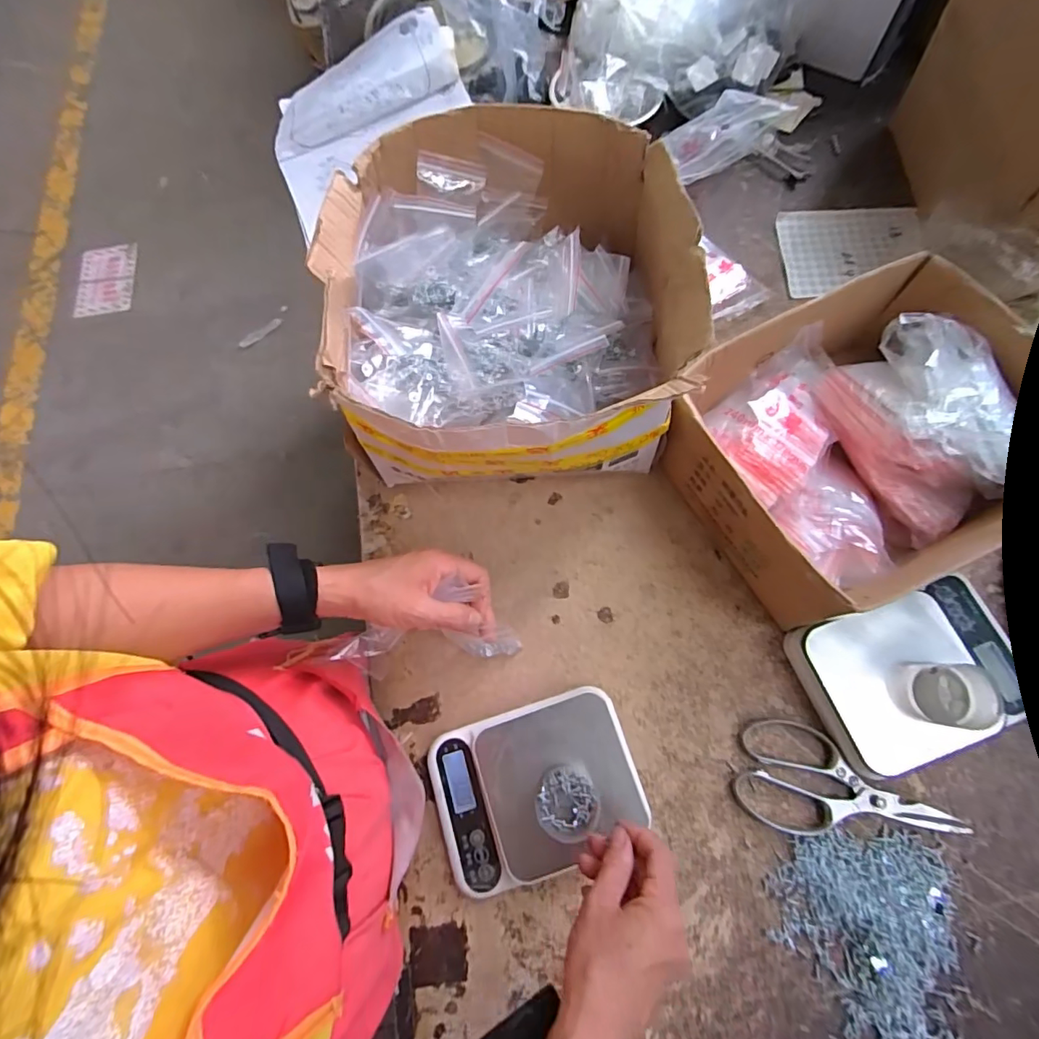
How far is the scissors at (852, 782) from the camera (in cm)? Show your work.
Opposite edges: (746, 722), (971, 834)
Actual size across the line of sight ≈ 23.5 cm
Apparent size = √((971 - 746)² + (834 - 722)²) = 251 px
Focal length ≈ 500 px
Depth = focal length × actual size / apparent size = 500 × 23.5 / 251 = 46.8 cm
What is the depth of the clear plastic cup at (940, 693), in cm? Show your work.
Opposite edges: (894, 696), (999, 696)
Actual size across the line of sight ≈ 9.7 cm
Apparent size = 999 - 894 = 105 px
Depth = focal length × actual size / apparent size = 500 × 9.7 / 105 = 46.2 cm
